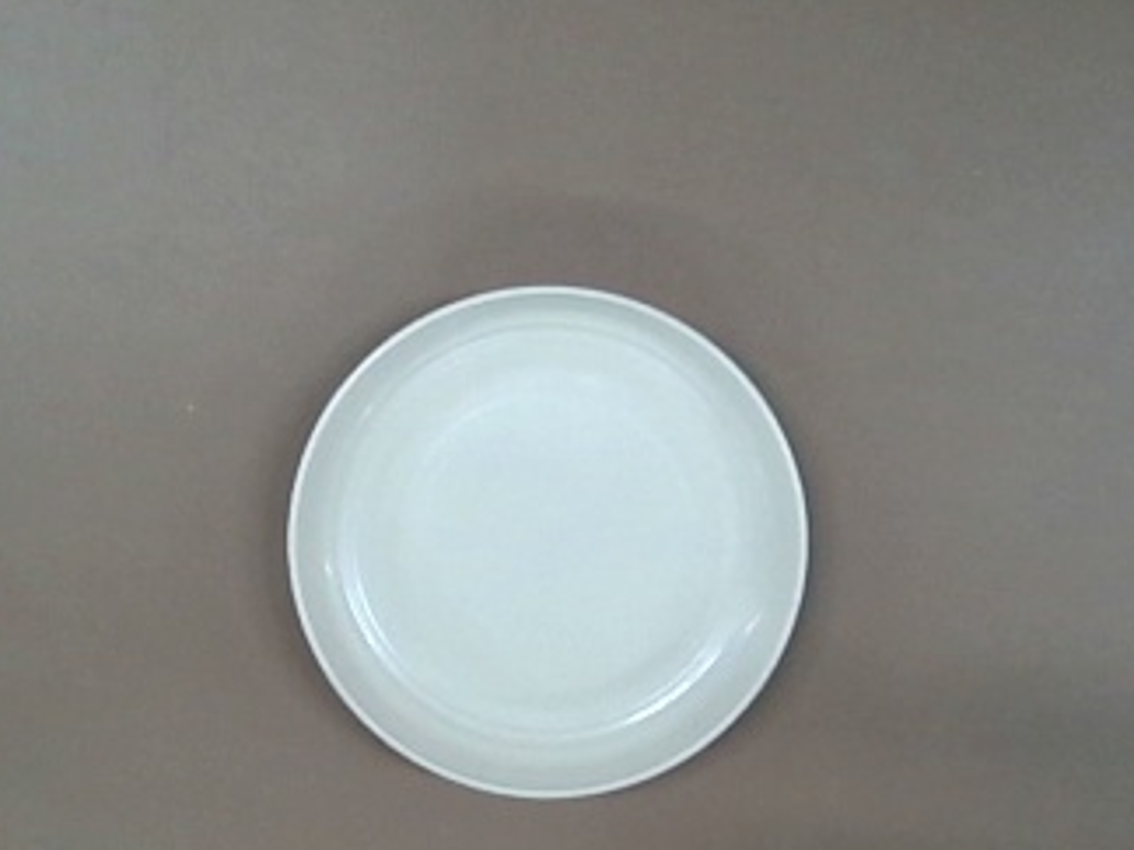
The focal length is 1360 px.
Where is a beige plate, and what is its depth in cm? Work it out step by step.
Location: (547, 547)
Edges: (288, 543), (806, 543)
Size in pixels = 806 - 288 = 518 px
True size ≈ 19.9 cm
Distance = focal length * true size / size in pixels = 1360 * 19.9 / 518 = 52.2 cm
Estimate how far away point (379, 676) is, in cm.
54.2
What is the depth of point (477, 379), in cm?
52.7
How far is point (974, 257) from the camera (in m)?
0.522
